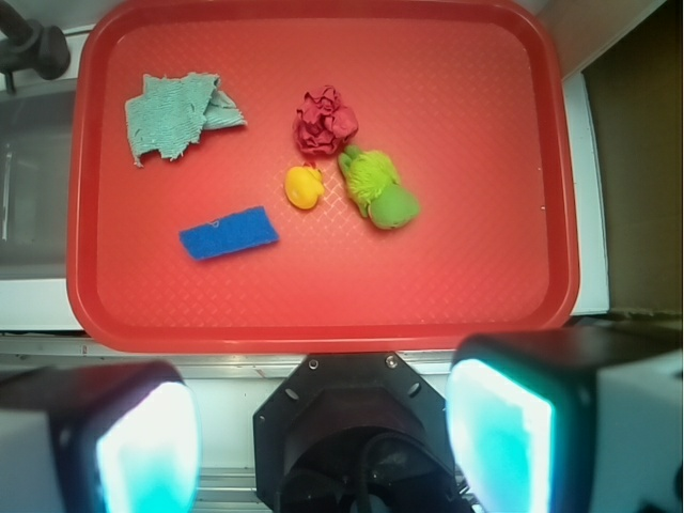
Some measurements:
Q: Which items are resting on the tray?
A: The tray holds a folded teal cloth, a crumpled pinkish-red object, a small yellow toy, a green fuzzy toy and a blue rectangular pad.
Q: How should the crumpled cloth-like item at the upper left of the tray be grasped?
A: It should be pinched gently at a raised fold and lifted straight up.
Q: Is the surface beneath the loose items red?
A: Yes, it is red.
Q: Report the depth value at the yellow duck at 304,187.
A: 26.7 centimeters
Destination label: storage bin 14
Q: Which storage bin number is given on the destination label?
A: The destination label gives storage bin 14.
